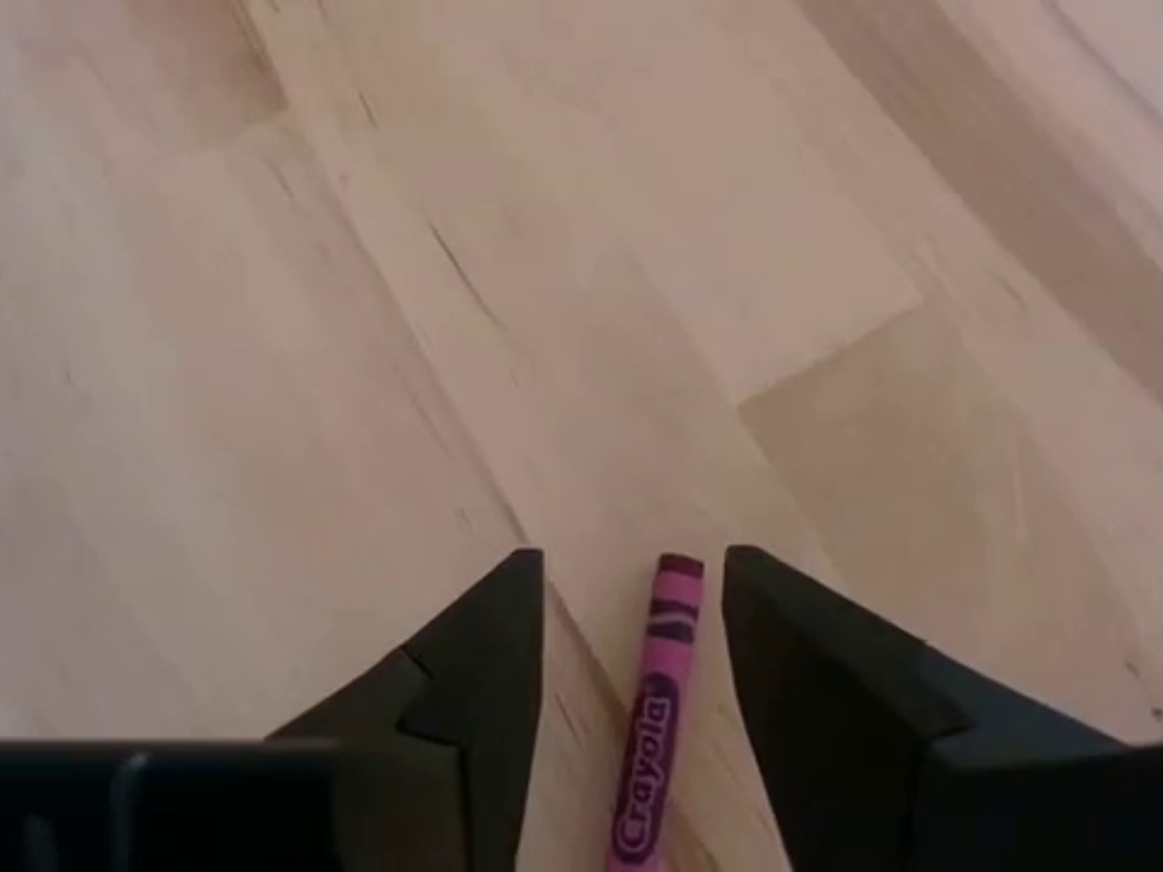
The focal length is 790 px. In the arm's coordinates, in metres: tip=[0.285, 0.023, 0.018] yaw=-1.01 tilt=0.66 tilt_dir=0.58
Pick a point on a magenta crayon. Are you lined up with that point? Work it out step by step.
Magenta crayon: at (657, 703)
Where the gripper would land if lowered straight down: (632, 596)
Offset right in the picture ≈ 0.004 m
Offset up in the picture ≈ -0.019 m
Picture right, in the arm's axes = (cos(yaw), sin(yaw)) = (cos(-1.01), sin(-1.01)) = (0.532, -0.847)
Picture up, in the arm's axes = (-sin(yaw), cos(yaw)) = (0.847, 0.532)
Move = offset right * picture right + offset up * picture up = 0.004 * (0.532, -0.847) + (-0.019) * (0.847, 0.532) = (-0.014, -0.013) m
New position = tip + move = (0.285, 0.023) + (-0.014, -0.013) = (0.271, 0.010) m
Distance to move = sqrt((-0.014)^2 + (-0.013)^2) = 0.019 m
Lined up (within 0.02 m)? 0.019 < 0.02, so yes
